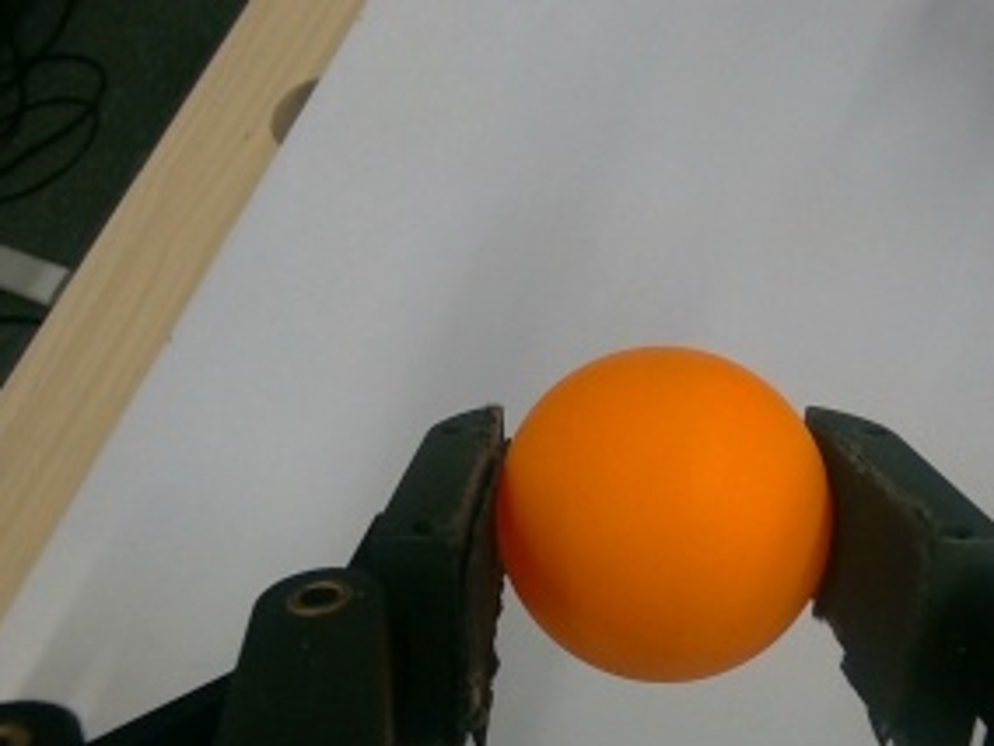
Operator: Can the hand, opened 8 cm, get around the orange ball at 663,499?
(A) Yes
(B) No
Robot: A
